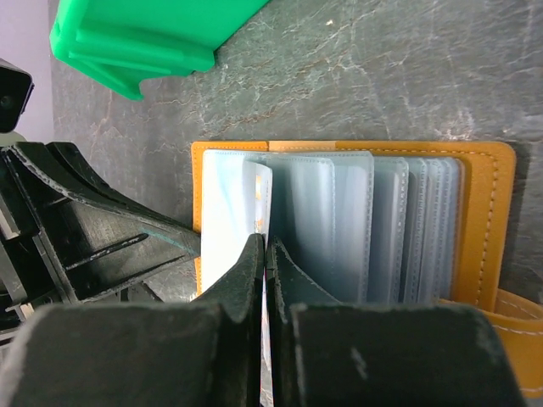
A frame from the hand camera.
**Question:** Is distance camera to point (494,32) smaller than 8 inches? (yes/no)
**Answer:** Yes

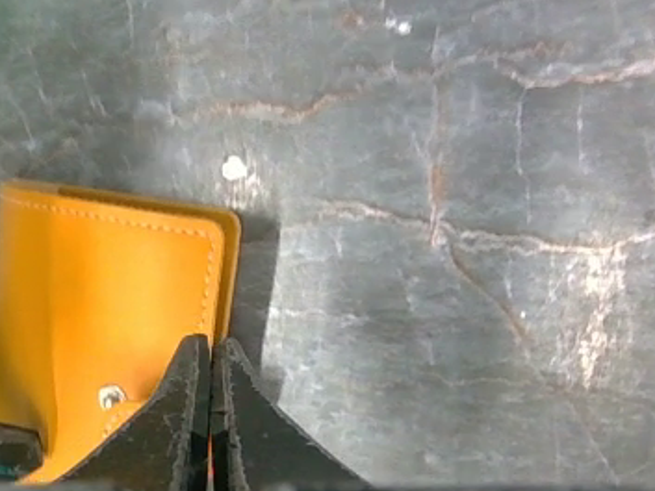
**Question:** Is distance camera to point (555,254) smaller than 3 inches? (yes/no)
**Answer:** No

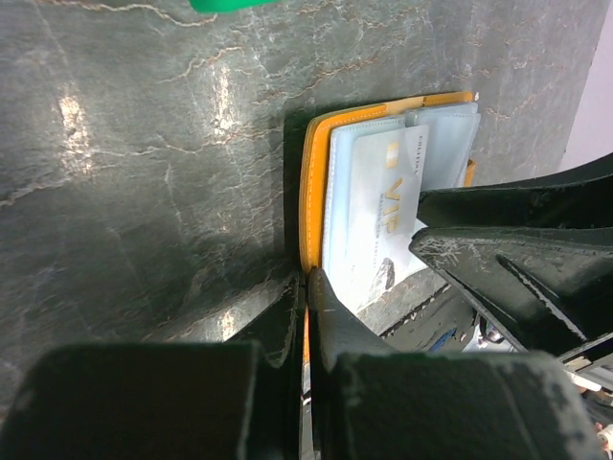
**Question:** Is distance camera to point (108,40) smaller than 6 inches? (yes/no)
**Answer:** Yes

